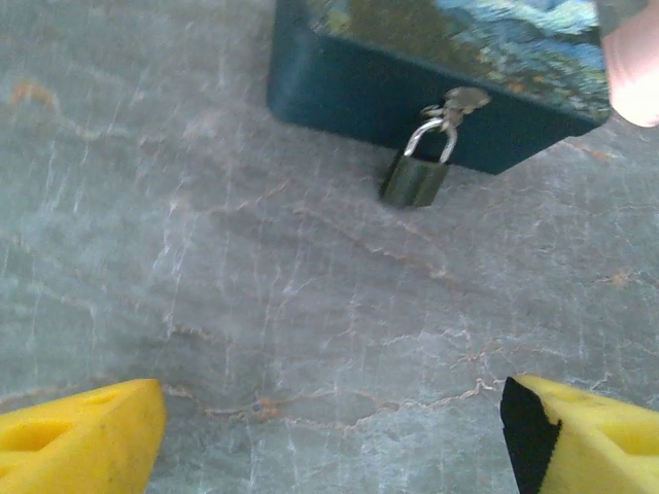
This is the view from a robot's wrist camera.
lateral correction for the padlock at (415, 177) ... right
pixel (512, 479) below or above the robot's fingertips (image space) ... below
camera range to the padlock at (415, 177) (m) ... 0.22
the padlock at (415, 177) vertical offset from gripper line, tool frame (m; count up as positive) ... 0.01
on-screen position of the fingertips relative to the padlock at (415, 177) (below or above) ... below
